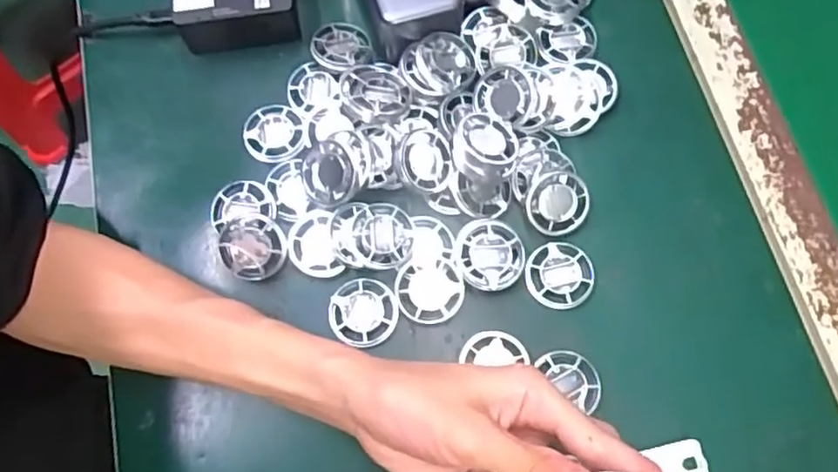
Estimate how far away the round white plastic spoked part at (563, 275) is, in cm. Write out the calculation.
Endpoints: (524, 275), (594, 275)
Physical size ≈ 4.2 cm
Size in the image = 594 − 524 = 70 px
Focal length ≈ 630 px
Depth = focal length × physical size ÷ size in the image = 630 × 4.2 ÷ 70 = 37.8 cm
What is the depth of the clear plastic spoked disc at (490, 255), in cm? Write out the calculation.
Endpoints: (489, 219), (489, 291)
Physical size ≈ 4.3 cm
Size in the image = 291 − 219 = 72 px
Depth = focal length × physical size ÷ size in the image = 630 × 4.3 ÷ 72 = 37.6 cm
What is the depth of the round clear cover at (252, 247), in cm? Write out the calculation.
Endpoints: (218, 248), (286, 248)
Physical size ≈ 4.0 cm
Size in the image = 286 − 218 = 68 px
Depth = focal length × physical size ÷ size in the image = 630 × 4.0 ÷ 68 = 37.1 cm
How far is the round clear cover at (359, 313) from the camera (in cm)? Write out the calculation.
Endpoints: (327, 312), (399, 312)
Physical size ≈ 4.2 cm
Size in the image = 399 − 327 = 72 px
Depth = focal length × physical size ÷ size in the image = 630 × 4.2 ÷ 72 = 36.8 cm
